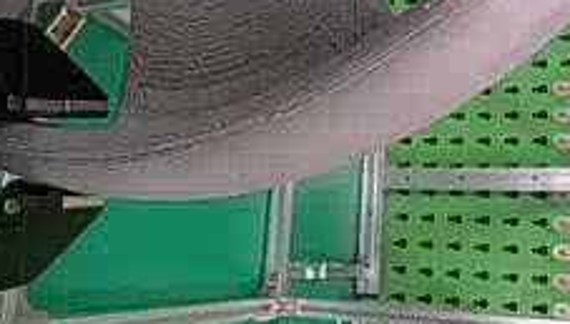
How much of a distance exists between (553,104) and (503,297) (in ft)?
1.18

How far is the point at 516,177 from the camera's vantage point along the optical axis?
950 millimetres

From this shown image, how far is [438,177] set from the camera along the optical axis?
1.00m

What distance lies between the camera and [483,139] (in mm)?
987

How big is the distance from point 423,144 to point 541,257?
0.29 metres

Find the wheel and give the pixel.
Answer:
(327, 136)

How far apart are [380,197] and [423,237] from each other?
110 millimetres

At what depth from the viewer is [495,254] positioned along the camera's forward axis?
3.101 feet

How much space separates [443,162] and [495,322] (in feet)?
1.06

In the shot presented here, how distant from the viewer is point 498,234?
95.0 cm

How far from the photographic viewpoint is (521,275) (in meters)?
0.92

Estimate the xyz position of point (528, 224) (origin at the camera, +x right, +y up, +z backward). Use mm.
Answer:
(431, -111, -932)

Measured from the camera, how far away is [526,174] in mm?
943

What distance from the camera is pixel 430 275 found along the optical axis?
98.7 cm

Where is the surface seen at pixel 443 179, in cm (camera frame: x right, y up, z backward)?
(29.7, -3.3, -99.9)
